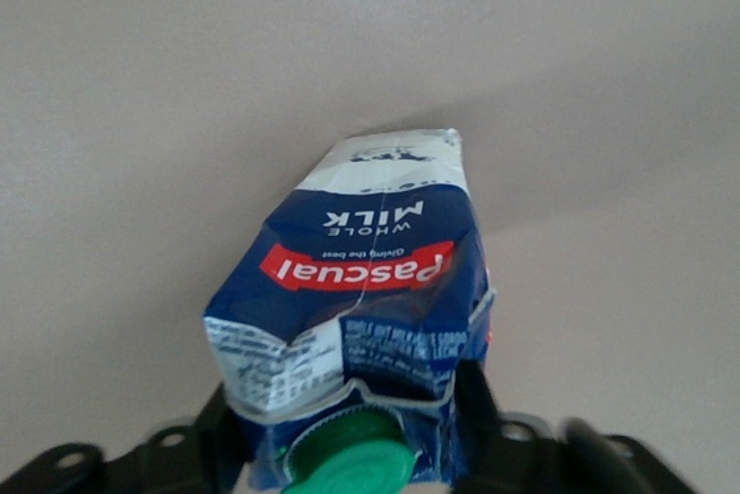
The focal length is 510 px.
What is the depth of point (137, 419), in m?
0.35
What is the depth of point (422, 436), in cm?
12.6
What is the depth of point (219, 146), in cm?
30.0
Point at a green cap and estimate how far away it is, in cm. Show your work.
Pixel: (352, 463)
Edge pixels: (289, 459), (414, 459)
Apparent span = 414 − 289 = 125 px
Real span ≈ 3.0 cm
Distance = focal length × real span / apparent span = 510 × 3.0 / 125 = 12.2 cm
